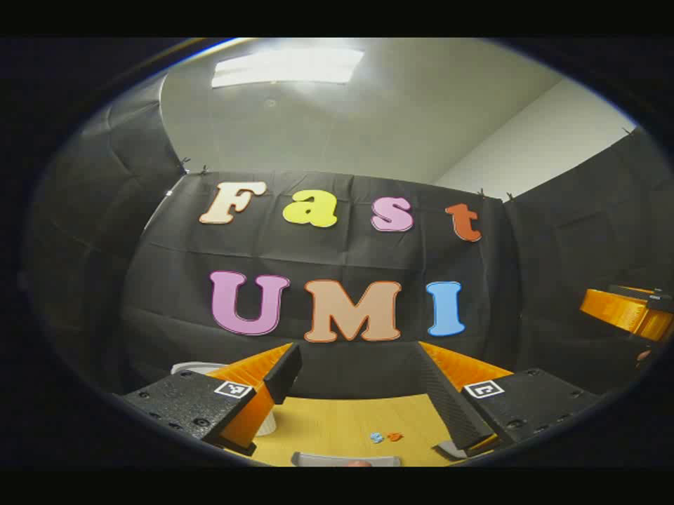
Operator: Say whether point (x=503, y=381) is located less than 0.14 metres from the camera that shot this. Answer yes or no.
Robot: Yes
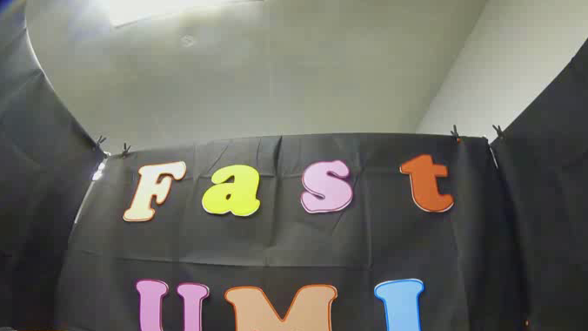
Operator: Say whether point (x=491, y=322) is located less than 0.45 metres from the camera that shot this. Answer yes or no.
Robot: No
